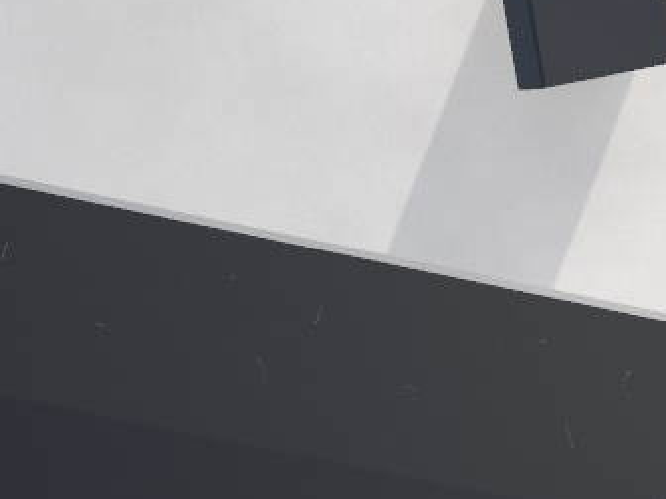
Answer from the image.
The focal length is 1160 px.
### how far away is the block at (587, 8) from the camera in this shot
The block at (587, 8) sits about 0.213 m away.

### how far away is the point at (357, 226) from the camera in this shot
The point at (357, 226) sits about 0.242 m away.

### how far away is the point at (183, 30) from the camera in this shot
The point at (183, 30) sits about 0.236 m away.

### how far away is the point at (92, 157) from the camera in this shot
The point at (92, 157) sits about 0.239 m away.

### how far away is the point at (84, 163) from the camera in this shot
The point at (84, 163) sits about 0.239 m away.

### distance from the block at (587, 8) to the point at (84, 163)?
Straight line: 0.105 m.

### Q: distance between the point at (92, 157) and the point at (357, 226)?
They're about 0.057 m apart.

